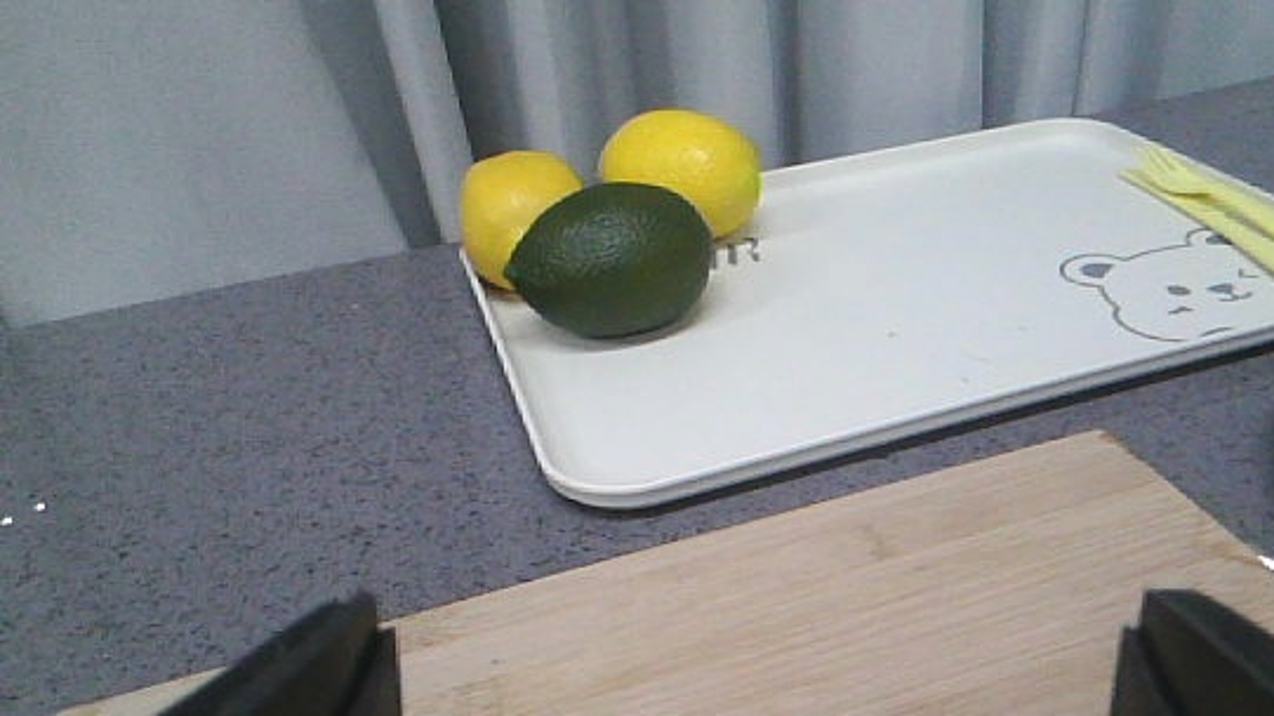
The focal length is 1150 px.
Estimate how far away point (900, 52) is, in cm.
67.8
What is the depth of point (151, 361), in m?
0.519
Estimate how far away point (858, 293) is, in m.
0.526
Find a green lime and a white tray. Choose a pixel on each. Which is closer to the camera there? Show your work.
Green lime: pixel (615, 262), depth ≈ 46.4 cm
White tray: pixel (929, 286), depth ≈ 52.8 cm
Depths: 46.4 < 52.8
Closer: green lime
